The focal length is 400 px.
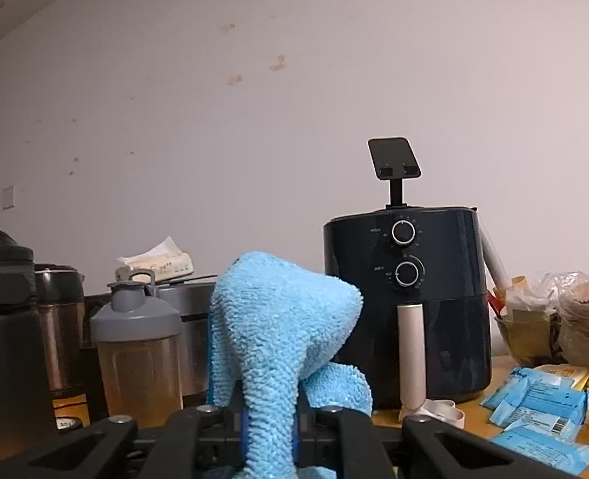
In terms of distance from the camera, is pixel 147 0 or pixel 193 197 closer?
pixel 193 197

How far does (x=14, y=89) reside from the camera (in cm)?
141.6

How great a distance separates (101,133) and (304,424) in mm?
1387

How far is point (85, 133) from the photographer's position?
1262 mm

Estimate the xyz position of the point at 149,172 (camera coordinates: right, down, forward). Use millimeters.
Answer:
(-441, -215, 1171)

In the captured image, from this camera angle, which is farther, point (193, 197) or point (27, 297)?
point (193, 197)

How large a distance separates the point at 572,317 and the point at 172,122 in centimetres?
113.7

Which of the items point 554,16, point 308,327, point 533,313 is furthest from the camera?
point 554,16

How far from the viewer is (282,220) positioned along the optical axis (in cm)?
105.2

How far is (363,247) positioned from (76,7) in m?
1.68

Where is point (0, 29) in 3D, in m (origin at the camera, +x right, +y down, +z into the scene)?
(-1.461, -1.165, 1.454)

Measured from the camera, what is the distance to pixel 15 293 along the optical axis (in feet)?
0.64

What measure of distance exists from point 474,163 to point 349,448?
3.297 ft

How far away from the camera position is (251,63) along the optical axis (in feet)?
3.67

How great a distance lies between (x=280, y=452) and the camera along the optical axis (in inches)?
3.62

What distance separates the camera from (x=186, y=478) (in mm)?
58

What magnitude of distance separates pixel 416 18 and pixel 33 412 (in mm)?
1222

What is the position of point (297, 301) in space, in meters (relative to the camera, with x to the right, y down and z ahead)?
(0.001, 0.020, 0.127)

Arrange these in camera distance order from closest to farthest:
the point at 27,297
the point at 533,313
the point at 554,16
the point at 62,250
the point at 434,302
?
1. the point at 27,297
2. the point at 434,302
3. the point at 533,313
4. the point at 554,16
5. the point at 62,250

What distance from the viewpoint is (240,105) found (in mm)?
1114

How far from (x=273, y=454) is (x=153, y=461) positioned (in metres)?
0.04

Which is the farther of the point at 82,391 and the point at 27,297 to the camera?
the point at 82,391

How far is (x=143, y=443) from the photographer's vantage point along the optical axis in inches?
2.99
